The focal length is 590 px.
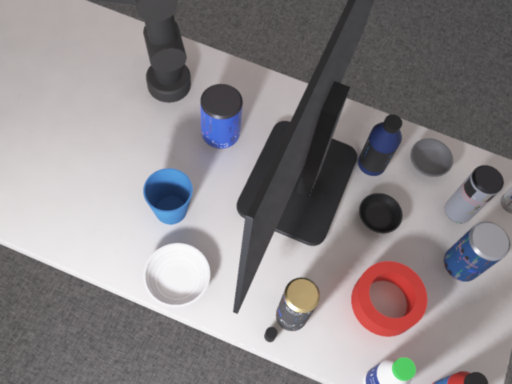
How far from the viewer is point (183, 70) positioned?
3.703ft

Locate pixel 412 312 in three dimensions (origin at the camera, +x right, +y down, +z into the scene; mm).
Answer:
(251, 193, 940)

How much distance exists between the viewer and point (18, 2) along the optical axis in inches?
47.95

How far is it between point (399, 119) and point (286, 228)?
0.877 ft

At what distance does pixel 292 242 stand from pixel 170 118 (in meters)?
0.336

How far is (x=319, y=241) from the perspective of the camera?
3.356ft

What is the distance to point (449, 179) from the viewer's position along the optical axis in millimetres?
1105

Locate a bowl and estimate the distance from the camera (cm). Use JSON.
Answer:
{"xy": [176, 275], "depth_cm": 98.5}

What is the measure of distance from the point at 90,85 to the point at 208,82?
22.9 centimetres

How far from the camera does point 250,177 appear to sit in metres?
1.068

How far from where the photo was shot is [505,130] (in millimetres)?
2127

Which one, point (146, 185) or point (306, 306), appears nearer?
point (306, 306)

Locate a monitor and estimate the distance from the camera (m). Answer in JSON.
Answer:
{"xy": [334, 174], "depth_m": 1.082}

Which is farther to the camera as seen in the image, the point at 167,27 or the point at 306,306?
the point at 167,27

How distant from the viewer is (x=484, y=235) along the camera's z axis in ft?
3.036

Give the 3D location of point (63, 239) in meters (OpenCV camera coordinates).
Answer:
(-0.330, 0.082, 1.003)

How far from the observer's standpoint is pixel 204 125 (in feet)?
3.441

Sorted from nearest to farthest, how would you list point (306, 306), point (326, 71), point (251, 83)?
1. point (326, 71)
2. point (306, 306)
3. point (251, 83)

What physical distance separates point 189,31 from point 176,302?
4.915 ft
